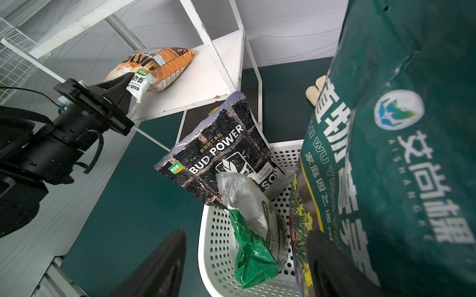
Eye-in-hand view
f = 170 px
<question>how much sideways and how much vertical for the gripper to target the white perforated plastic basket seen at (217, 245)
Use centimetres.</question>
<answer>Before approaching the white perforated plastic basket seen at (217, 245), the arm must first move 5.1 cm to the left and 22.1 cm down.</answer>
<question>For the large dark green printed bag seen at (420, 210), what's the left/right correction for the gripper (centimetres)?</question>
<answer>The left/right gap between the gripper fingers and the large dark green printed bag seen at (420, 210) measures 6.7 cm to the right.</answer>
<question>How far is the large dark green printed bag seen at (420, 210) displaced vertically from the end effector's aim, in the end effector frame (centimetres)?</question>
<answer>In the gripper frame, the vertical correction needed to align with the large dark green printed bag seen at (420, 210) is 3.9 cm up.</answer>
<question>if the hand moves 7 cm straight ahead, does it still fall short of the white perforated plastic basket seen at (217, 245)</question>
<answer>Yes.</answer>
